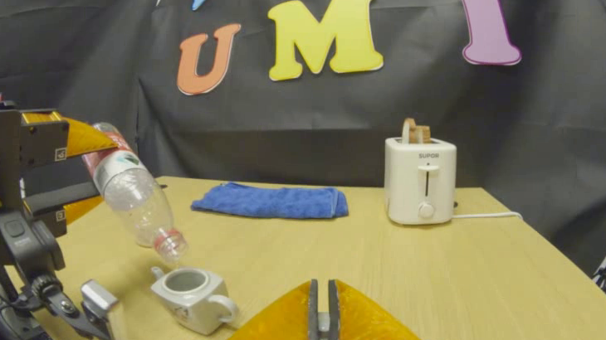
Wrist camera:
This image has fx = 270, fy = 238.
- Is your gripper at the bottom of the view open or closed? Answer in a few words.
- It looks nearly closed.
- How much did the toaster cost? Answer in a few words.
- Can't tell from the photo.
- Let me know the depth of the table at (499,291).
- 21.1 cm
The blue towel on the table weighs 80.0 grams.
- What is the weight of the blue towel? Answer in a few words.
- 80.0 grams
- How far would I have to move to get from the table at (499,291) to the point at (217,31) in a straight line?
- 116.2 cm
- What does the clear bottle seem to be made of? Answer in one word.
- Plastic
